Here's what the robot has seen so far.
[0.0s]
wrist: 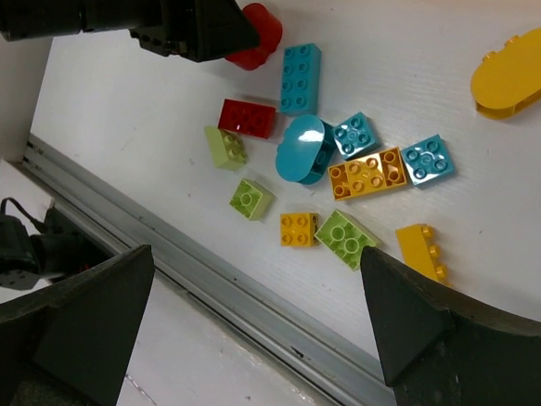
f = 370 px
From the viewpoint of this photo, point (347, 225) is 316 millimeters away.
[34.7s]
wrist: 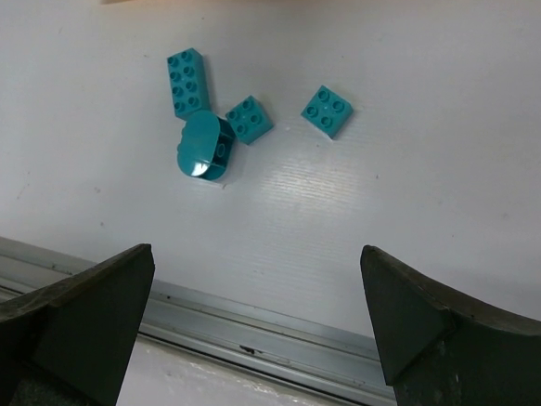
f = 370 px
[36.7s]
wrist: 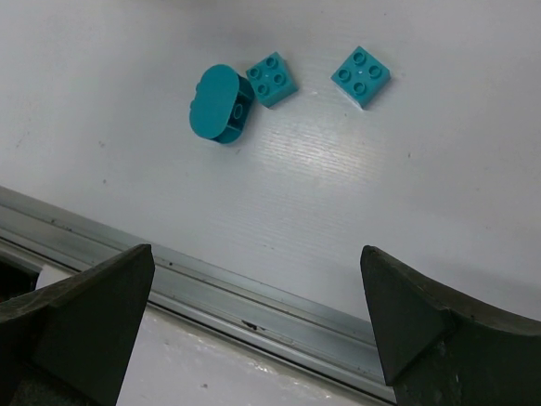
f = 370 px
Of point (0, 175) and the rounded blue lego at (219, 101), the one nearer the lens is the rounded blue lego at (219, 101).
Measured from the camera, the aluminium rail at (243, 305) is 343 millimeters away.
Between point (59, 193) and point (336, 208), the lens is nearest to point (336, 208).
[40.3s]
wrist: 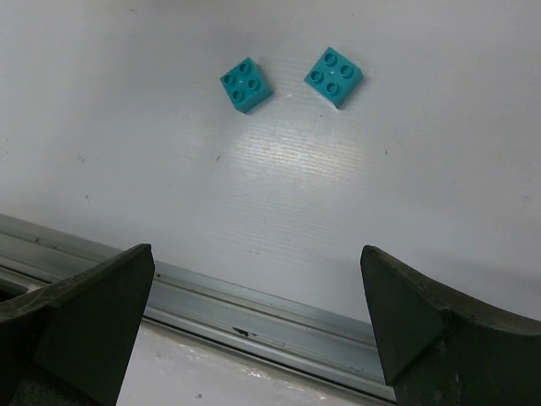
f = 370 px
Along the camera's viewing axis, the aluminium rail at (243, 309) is 337 millimeters out.
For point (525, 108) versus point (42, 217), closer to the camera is point (525, 108).
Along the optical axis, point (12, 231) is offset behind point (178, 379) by 88 millimeters.
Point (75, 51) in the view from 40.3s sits 387 millimeters from the camera.
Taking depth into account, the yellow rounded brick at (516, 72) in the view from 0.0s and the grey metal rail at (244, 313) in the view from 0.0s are 331 millimeters apart.
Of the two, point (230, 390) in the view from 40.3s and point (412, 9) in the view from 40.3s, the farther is point (230, 390) in the view from 40.3s.
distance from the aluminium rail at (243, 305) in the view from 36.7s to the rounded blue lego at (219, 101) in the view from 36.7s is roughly 185 millimeters
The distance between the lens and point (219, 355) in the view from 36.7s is 335 millimeters.
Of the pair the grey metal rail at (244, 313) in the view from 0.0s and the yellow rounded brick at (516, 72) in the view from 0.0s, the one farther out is the grey metal rail.
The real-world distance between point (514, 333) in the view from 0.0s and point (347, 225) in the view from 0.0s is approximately 257 millimeters.
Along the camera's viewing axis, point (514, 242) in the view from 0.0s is 267 millimeters out.
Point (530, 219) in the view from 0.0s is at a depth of 262 millimeters.
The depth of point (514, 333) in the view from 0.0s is 60 millimeters.
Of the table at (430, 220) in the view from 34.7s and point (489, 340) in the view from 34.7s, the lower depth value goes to point (489, 340) in the view from 34.7s.
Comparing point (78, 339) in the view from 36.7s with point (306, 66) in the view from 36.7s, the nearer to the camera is point (78, 339) in the view from 36.7s.
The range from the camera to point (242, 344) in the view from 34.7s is 360 millimeters.
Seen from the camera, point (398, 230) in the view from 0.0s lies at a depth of 282 millimeters.
